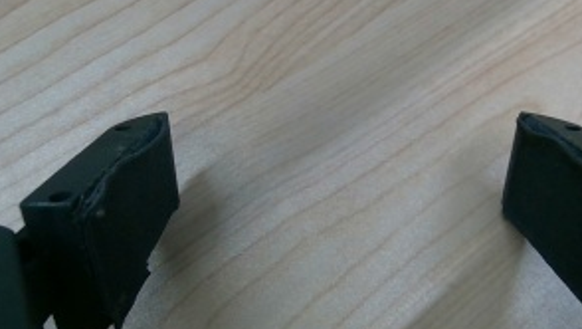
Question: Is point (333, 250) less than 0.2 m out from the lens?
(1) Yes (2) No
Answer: 1

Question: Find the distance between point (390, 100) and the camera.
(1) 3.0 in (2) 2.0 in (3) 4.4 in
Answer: 3

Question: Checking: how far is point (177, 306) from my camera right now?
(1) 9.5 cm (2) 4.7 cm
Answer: 1

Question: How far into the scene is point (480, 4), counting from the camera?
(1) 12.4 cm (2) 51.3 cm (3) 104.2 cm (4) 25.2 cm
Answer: 1

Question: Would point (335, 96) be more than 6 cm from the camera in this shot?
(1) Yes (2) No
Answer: 1

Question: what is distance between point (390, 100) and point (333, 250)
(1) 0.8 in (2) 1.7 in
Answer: 2

